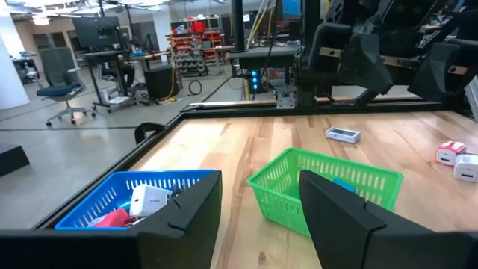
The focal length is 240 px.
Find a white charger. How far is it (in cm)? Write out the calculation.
Pixel: (465, 172)
Endpoints: (466, 153), (466, 181)
Size in the image = 181 − 153 = 28 px
Actual size ≈ 4.1 cm
Distance = focal length × actual size / size in the image = 240 × 4.1 / 28 = 35.1 cm
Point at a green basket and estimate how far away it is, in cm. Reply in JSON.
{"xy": [376, 182], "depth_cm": 29.3}
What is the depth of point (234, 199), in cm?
35.5
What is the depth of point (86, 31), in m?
3.46
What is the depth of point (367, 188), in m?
0.30
